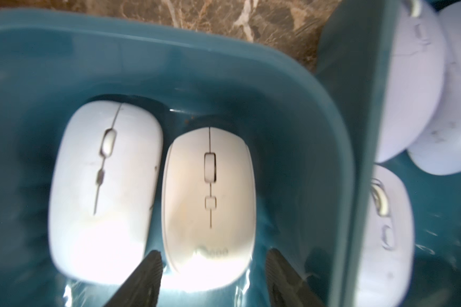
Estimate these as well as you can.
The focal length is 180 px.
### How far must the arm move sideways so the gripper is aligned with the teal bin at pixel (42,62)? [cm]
7.0 left

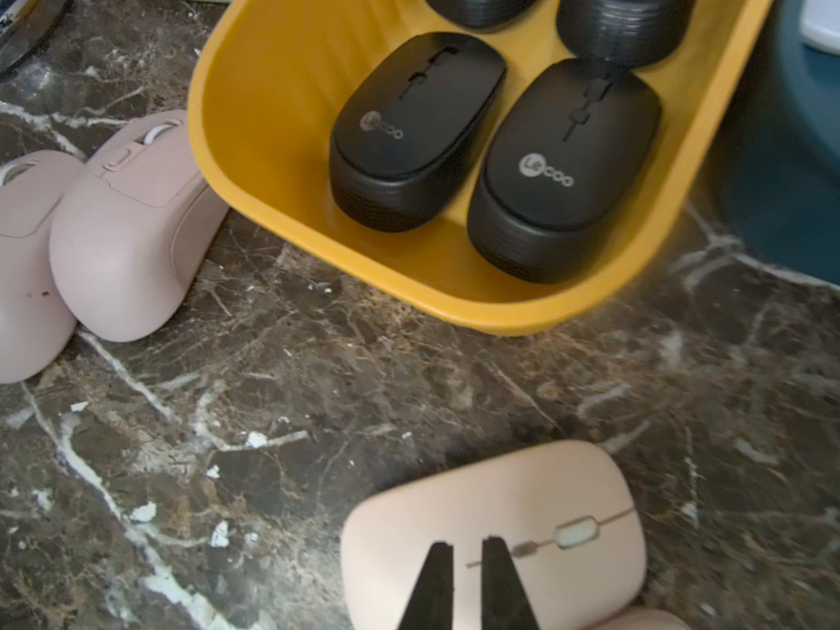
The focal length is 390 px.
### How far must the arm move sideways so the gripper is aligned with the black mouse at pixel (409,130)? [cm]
2.5 left

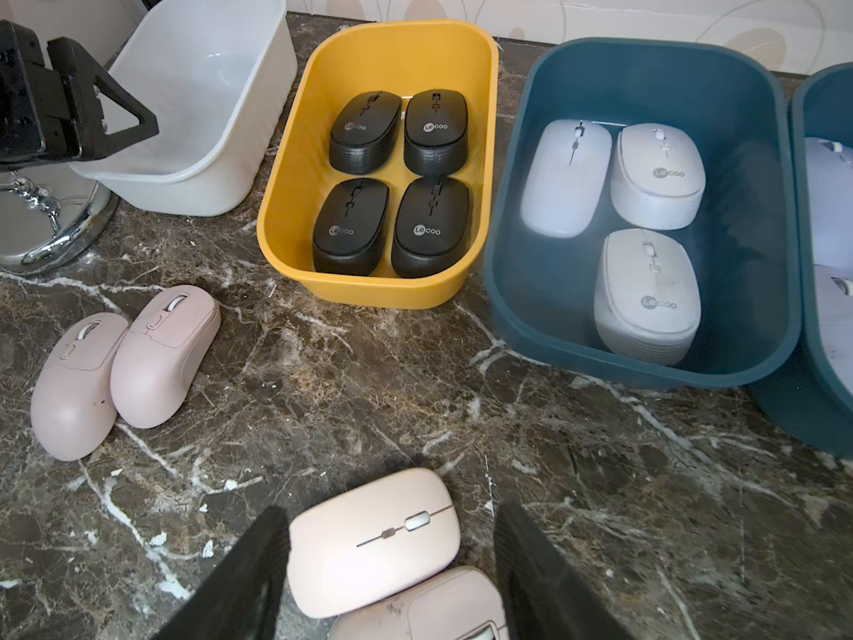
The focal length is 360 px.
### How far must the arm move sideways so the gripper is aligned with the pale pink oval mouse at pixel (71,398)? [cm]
23.7 left

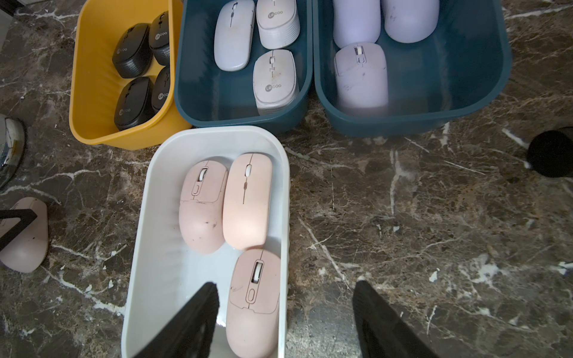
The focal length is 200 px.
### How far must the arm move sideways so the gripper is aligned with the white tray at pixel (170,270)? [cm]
14.4 left

